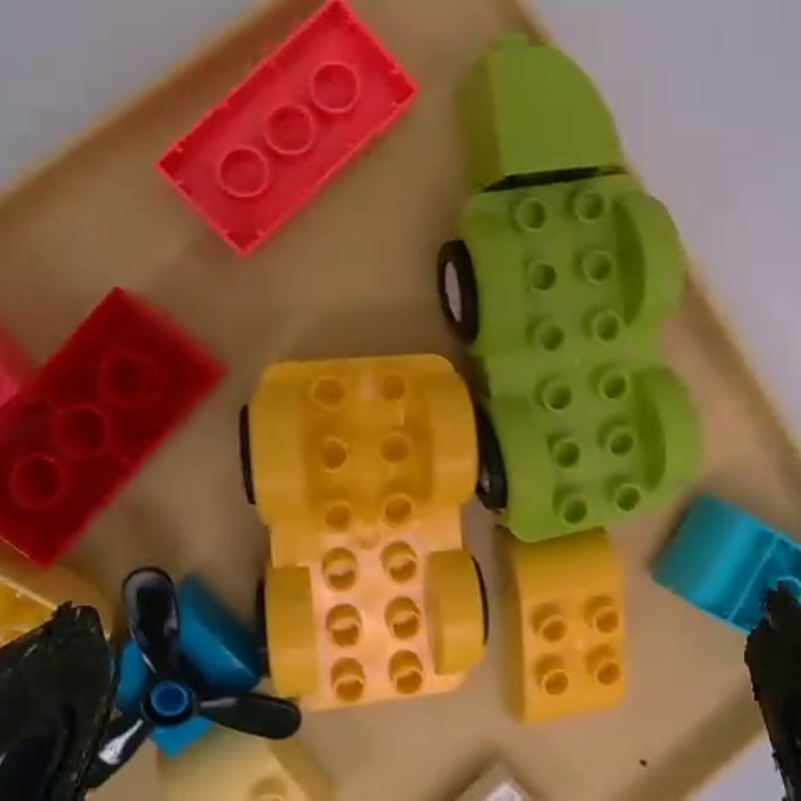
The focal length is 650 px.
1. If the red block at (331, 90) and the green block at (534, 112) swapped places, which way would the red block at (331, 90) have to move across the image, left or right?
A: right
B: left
A
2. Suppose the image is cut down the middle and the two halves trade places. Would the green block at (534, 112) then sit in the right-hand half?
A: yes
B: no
B
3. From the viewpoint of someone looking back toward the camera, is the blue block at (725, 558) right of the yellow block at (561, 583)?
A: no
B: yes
A
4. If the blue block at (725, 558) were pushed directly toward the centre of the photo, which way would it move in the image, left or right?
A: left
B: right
A
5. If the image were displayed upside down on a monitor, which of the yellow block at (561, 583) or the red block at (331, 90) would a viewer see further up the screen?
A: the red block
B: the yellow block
B
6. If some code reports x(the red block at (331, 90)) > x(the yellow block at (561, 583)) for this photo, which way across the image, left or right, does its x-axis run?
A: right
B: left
B
